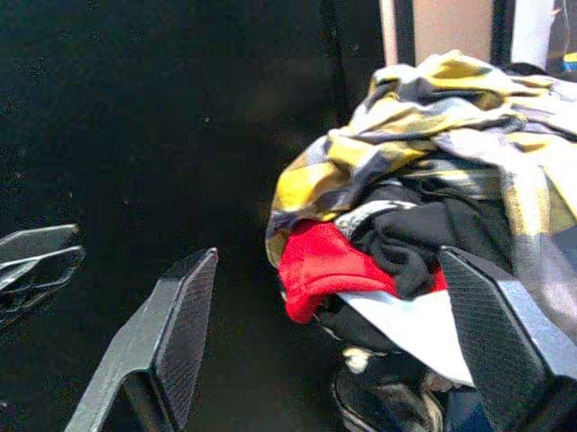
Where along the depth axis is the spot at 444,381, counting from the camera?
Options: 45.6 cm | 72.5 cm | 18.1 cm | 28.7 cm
28.7 cm
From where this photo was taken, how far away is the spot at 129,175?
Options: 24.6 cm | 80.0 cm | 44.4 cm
44.4 cm
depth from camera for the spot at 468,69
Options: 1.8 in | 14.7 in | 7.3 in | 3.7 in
14.7 in
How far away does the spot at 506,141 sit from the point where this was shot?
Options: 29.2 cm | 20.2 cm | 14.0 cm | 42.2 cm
29.2 cm
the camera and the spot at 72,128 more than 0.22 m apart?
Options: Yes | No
Yes
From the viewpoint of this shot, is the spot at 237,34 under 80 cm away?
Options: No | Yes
Yes
